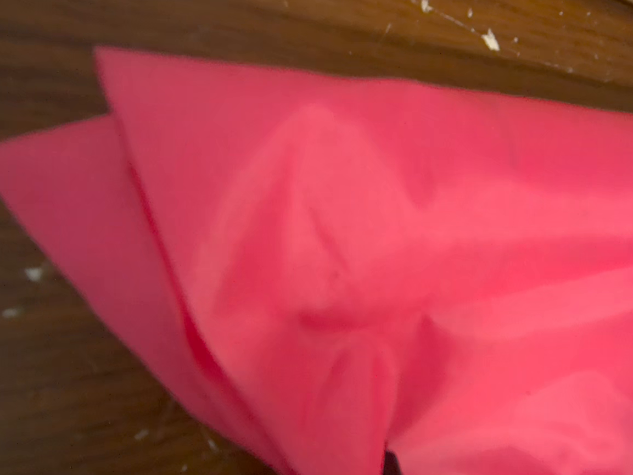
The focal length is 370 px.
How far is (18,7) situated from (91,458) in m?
0.085

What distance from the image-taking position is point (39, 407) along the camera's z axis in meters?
0.083

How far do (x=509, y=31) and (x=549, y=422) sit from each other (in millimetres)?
114

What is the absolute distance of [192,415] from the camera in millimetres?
91

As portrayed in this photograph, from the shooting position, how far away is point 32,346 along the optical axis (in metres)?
0.082

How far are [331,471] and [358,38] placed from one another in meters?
0.097

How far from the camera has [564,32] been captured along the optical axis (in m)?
0.119

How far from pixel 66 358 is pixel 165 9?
0.071 metres

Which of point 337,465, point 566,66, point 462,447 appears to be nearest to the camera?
point 337,465

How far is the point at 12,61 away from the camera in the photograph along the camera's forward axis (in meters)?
0.079

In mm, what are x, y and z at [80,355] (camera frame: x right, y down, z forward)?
(-48, 23, 84)

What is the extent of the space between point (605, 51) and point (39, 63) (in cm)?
17.0

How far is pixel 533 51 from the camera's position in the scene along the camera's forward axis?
0.379 feet

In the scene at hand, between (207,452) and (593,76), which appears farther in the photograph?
(593,76)

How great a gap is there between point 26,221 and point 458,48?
4.44 inches

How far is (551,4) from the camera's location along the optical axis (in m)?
0.117

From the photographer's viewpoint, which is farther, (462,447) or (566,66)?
(566,66)

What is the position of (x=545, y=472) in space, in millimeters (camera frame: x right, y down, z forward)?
(68, 66, 100)

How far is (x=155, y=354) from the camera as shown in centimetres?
8.6

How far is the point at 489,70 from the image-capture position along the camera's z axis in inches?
4.34

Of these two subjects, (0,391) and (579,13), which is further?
(579,13)

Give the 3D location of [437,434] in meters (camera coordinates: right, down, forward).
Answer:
(0.034, 0.052, 0.099)

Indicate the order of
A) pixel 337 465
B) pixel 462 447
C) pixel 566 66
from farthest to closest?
pixel 566 66
pixel 462 447
pixel 337 465
